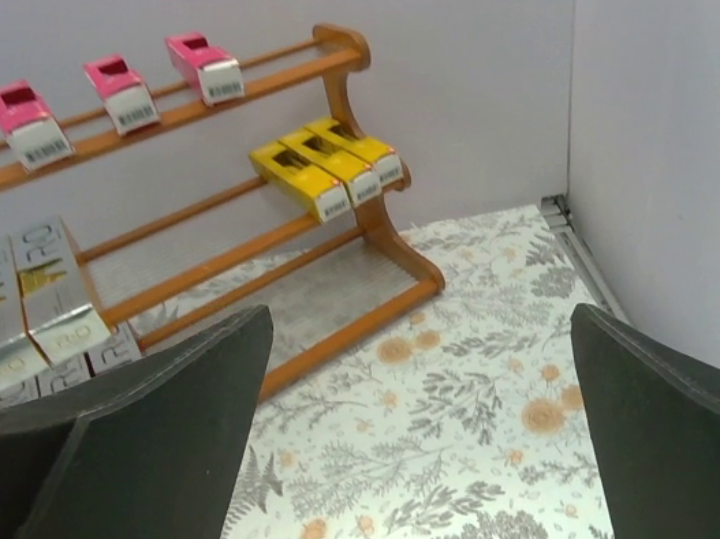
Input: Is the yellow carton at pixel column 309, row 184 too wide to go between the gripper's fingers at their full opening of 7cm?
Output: no
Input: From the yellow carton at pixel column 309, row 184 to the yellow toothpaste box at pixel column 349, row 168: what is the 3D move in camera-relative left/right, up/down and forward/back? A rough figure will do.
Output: 4cm to the right, then 2cm up, then 1cm forward
